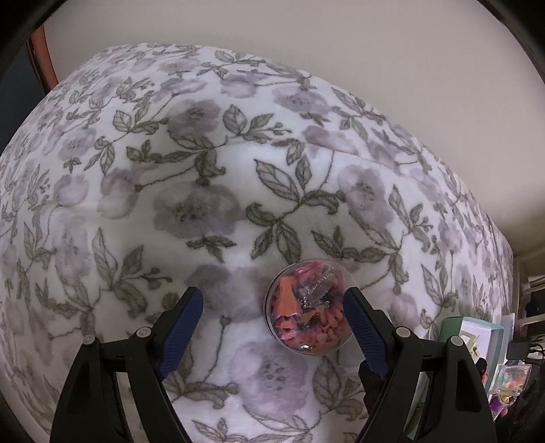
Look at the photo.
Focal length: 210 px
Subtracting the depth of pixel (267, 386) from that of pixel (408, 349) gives -7 centimeters.
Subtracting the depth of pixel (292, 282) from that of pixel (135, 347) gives -8 centimeters.
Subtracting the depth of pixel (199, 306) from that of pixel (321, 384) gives 3 centimeters.
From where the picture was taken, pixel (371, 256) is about 18 centimeters away.
